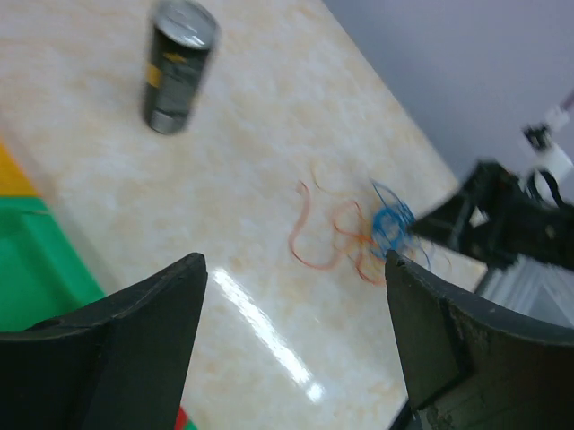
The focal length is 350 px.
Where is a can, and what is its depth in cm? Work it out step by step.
Pixel: (184, 29)
Edge pixels: (148, 64), (205, 70)
Size in the image = √((205 - 148)² + (70 - 64)²) = 57 px
Actual size ≈ 5.1 cm
Depth = focal length · actual size / size in the image = 350 · 5.1 / 57 = 31.3 cm
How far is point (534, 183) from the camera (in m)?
0.361
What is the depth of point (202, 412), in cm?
34.4
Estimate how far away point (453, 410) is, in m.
0.083
